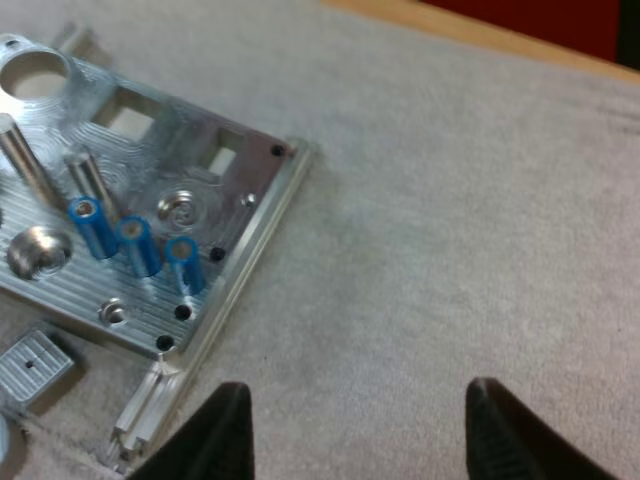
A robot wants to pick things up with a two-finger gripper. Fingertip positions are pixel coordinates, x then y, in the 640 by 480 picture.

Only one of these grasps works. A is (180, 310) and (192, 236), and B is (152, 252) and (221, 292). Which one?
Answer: A

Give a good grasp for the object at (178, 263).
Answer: [[157, 301], [215, 244]]

